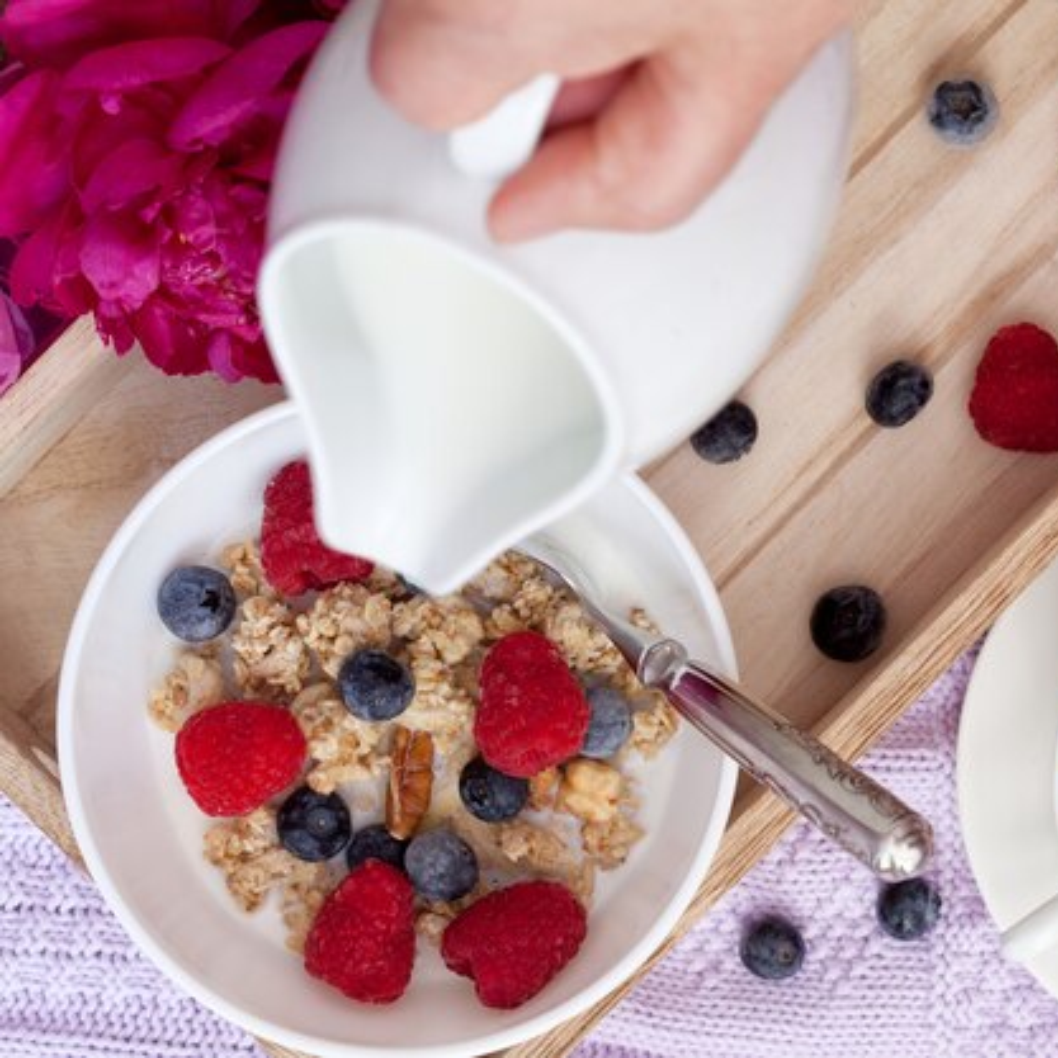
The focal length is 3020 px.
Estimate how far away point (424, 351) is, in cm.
49.2
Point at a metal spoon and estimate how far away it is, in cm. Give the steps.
Location: (762, 739)
Edges: (534, 556), (919, 866)
Size in the image = sqrt((919 - 534)**2 + (866 - 556)**2) = 494 px
Actual size ~ 9.8 cm
Depth = focal length * actual size / size in the image = 3020 * 9.8 / 494 = 59.9 cm
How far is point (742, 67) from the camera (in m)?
0.450
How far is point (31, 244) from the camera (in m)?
0.622
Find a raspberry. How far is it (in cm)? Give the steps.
Location: (513, 942)
Edges: (455, 973), (579, 904)
Size in the image = sqrt((579 - 455)**2 + (973 - 904)**2) = 142 px
Actual size ~ 3.0 cm
Depth = focal length * actual size / size in the image = 3020 * 3.0 / 142 = 63.8 cm
